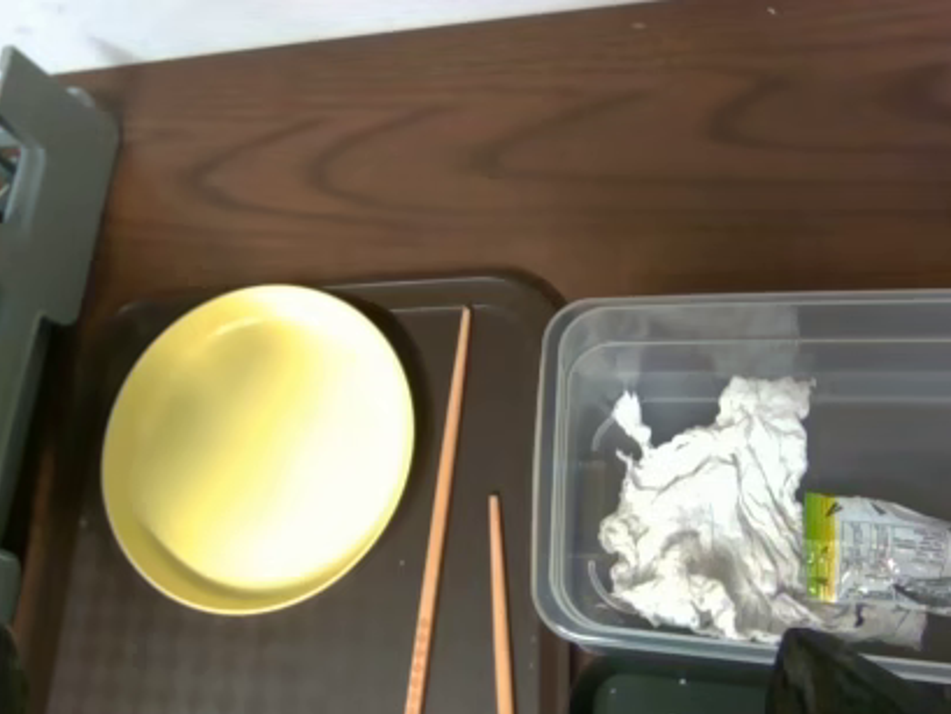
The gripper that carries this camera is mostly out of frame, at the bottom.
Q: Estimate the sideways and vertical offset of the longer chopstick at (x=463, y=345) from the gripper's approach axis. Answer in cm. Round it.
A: 4 cm to the right, then 7 cm down
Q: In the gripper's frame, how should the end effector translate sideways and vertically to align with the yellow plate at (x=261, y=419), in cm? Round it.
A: 7 cm to the left, then 11 cm down
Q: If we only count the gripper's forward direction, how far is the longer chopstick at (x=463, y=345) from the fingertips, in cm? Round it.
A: 32 cm
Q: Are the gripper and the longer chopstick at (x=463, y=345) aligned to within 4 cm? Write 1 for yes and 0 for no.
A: 0
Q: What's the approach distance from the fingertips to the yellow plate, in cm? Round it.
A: 32 cm
